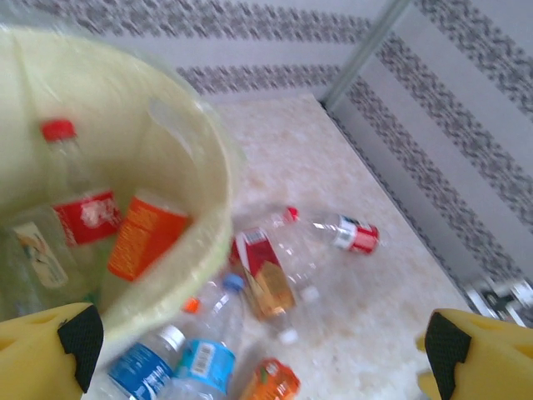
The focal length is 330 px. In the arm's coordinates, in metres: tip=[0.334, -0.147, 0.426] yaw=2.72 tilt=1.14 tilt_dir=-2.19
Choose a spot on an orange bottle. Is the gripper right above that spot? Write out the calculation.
Orange bottle: at (275, 382)
Where the gripper would land: below the image
Offset right in the image ≈ 0.167 m
Offset up in the image ≈ 0.038 m
Image right, in the arm's axes = (cos(yaw), sin(yaw)) = (cos(2.72), sin(2.72)) = (-0.912, 0.409)
Image up, in the arm's axes = (-sin(yaw), cos(yaw)) = (-0.409, -0.912)
Move = offset right · image right + offset up · image up = 0.167 · (-0.912, 0.409) + 0.038 · (-0.409, -0.912) = (-0.168, 0.034) m
Goal = tip + move = (0.334, -0.147) + (-0.168, 0.034) = (0.166, -0.113) m
Distance to move = √((-0.168)² + 0.034²) = 0.171 m
Lined up (within 0.02 m)? 0.171 ≥ 0.02, so no
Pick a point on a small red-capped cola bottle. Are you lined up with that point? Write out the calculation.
Small red-capped cola bottle: at (82, 199)
Where the gripper would land: below the image
Offset right in the image ≈ -0.104 m
Offset up in the image ≈ 0.170 m
Image right, in the arm's axes = (cos(yaw), sin(yaw)) = (cos(2.72), sin(2.72)) = (-0.912, 0.409)
Image up, in the arm's axes = (-sin(yaw), cos(yaw)) = (-0.409, -0.912)
Move = offset right · image right + offset up · image up = -0.104 · (-0.912, 0.409) + 0.170 · (-0.409, -0.912) = (0.025, -0.198) m
Goal = tip + move = (0.334, -0.147) + (0.025, -0.198) = (0.359, -0.345) m
Distance to move = √(0.025² + (-0.198)²) = 0.200 m
Lined up (within 0.02 m)? 0.200 ≥ 0.02, so no
